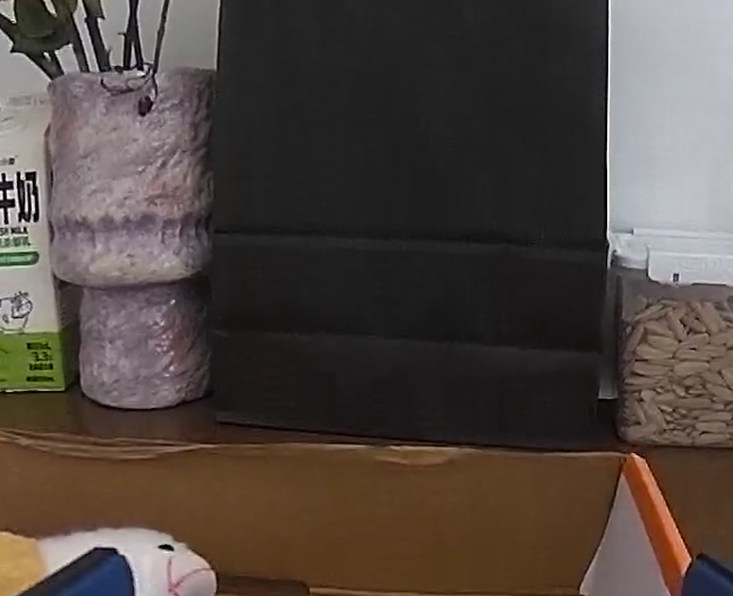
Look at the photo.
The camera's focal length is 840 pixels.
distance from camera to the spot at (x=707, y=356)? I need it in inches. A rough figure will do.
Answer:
19
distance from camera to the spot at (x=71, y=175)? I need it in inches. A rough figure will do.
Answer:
22
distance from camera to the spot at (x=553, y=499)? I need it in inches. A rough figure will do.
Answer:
13
